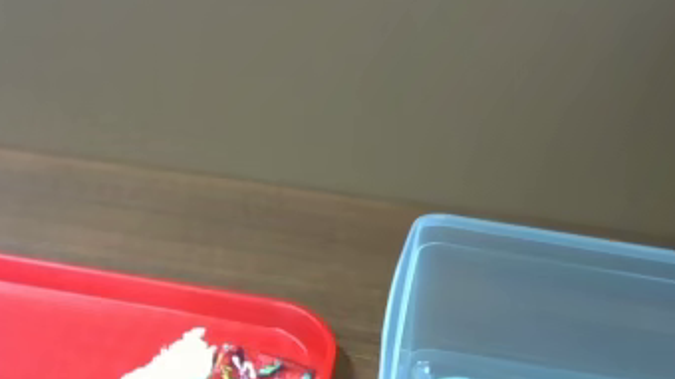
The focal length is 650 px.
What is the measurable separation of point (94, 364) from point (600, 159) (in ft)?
1.462

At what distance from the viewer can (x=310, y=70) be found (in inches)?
22.65

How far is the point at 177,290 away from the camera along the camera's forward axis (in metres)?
0.426

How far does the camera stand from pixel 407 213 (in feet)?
1.966

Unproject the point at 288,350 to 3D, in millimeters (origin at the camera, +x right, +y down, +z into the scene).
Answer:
(-30, 100, 398)

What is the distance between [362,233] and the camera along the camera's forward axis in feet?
1.822

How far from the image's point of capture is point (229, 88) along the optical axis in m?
0.593

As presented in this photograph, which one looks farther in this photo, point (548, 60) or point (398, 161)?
point (398, 161)

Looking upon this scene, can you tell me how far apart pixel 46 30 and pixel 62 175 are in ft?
0.435

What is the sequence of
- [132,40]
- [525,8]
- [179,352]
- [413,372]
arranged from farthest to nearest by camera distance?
[132,40], [525,8], [413,372], [179,352]

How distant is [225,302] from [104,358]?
81mm

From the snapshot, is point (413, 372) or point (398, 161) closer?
point (413, 372)

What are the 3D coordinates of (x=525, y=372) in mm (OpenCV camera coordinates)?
(115, 112, 388)

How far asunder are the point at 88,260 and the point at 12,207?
11.7 cm

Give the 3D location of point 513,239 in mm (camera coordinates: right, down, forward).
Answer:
(97, 28, 351)

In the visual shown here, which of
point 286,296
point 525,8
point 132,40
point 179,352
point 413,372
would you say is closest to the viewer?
point 179,352

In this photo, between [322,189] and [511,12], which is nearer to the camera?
[511,12]

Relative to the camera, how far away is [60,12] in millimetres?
586

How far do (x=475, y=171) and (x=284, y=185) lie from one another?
7.14 inches

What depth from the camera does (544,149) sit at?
22.70 inches

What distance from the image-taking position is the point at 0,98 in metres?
0.630

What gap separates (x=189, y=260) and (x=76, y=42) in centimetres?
24.8

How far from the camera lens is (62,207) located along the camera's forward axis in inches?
21.85
